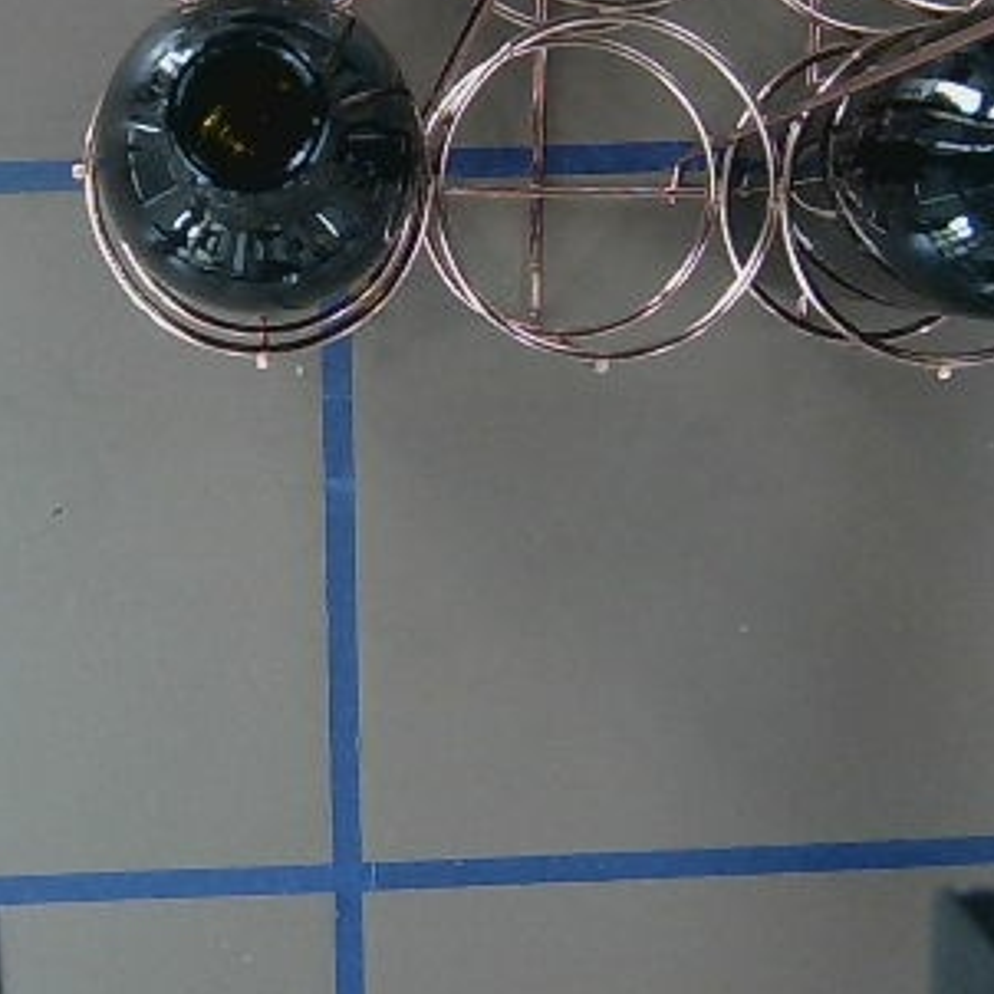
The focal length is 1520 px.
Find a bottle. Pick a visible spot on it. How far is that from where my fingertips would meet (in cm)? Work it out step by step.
Where the fingertips would meet: at (458, 931), depth ≈ 16.0 cm
Bottle: at (258, 136), depth ≈ 23.6 cm
Forward = object depth - fingertip depth = 23.6 - 16.0 = 7.6 cm
Right of the fingertips ≈ -2.6 cm
Down from the fingertips ≈ -9.5 cm
Distance = sqrt(forward^2 + right^2 + down^2) = sqrt(7.6^2 + (-2.6)^2 + (-9.5)^2) = 12.4 cm
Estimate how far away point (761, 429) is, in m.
0.502
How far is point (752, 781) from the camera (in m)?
0.515
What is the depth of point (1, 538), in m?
0.498
